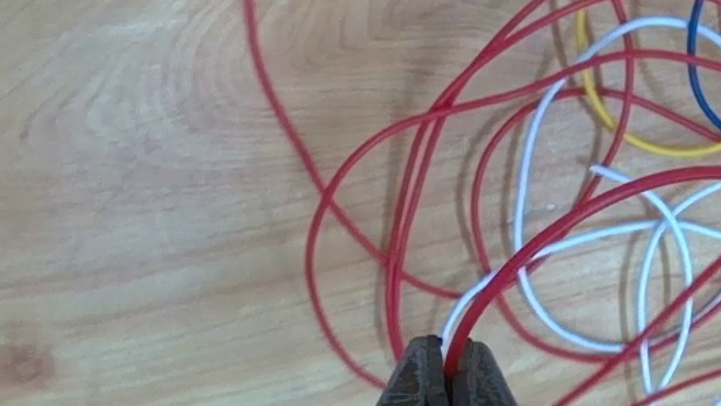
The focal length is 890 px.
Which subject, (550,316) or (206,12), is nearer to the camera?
(206,12)

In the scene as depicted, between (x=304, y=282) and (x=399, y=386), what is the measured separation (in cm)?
10.2

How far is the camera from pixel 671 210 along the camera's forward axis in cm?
22.0

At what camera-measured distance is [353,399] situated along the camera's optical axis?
228 mm

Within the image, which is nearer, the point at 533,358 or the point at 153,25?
the point at 153,25

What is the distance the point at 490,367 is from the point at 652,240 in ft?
0.352

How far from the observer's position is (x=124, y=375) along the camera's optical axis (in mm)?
223

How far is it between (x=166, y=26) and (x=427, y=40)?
0.059m

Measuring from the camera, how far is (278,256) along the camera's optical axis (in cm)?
21.9

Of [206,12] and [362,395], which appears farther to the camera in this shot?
[362,395]

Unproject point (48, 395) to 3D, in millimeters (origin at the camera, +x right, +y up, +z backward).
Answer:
(-76, -48, -223)

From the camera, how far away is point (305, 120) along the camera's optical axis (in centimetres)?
21.2

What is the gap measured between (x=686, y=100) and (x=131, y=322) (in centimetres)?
14.7

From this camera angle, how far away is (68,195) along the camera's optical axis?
0.699 feet

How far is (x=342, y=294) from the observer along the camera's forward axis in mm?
222

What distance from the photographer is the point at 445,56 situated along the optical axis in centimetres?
21.0

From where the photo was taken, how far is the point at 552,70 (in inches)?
8.35

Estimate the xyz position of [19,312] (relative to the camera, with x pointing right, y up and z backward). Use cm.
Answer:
(-8.1, -2.7, -21.9)

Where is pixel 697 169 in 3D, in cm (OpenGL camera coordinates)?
(8.5, 0.8, -21.6)

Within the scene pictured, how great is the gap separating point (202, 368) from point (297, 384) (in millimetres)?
24

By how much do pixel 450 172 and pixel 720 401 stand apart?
10.0 cm
